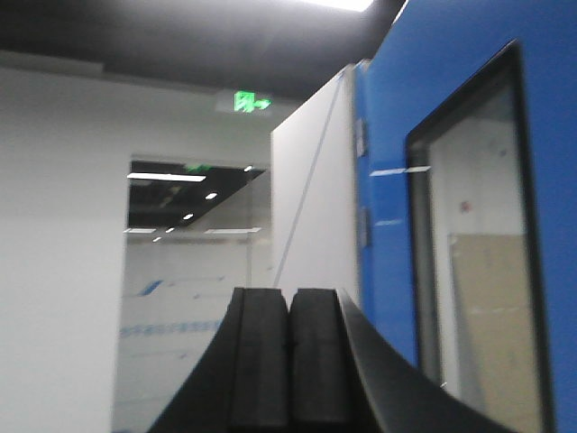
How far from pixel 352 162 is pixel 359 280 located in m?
0.285

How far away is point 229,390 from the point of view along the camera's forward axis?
82mm

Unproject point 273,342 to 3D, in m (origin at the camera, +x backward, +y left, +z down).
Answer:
(-0.097, 0.003, 0.030)

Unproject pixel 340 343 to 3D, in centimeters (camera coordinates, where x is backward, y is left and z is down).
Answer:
(-10.0, -1.2, 3.2)

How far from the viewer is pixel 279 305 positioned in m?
0.110

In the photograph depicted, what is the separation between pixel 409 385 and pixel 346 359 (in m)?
0.018

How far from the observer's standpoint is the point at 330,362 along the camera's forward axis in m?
0.094

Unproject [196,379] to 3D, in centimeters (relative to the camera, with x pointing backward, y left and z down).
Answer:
(-8.5, 1.7, 3.4)

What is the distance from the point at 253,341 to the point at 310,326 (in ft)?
0.048

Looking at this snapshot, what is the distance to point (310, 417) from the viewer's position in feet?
0.266

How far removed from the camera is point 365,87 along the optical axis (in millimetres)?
1097

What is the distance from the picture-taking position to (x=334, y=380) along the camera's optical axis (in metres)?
0.089

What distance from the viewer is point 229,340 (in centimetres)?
9.7

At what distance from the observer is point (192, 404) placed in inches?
3.09

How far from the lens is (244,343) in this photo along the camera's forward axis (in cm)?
9.6

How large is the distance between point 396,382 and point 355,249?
38.60 inches
